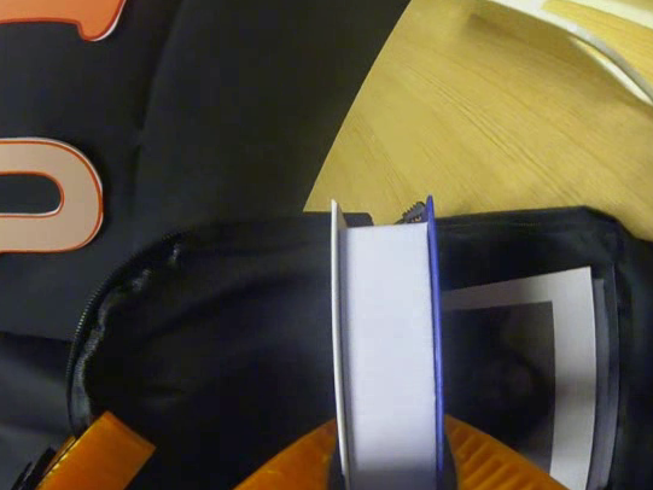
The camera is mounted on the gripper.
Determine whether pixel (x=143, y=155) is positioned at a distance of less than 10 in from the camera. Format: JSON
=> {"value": false}
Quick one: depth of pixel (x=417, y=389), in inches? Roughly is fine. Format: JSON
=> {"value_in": 5}
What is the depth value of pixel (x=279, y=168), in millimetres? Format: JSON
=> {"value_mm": 661}
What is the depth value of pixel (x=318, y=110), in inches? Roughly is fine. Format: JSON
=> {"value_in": 23}
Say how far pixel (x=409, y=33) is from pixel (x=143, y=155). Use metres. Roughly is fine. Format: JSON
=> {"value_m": 0.44}
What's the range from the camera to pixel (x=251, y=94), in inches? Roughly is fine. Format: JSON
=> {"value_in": 21}
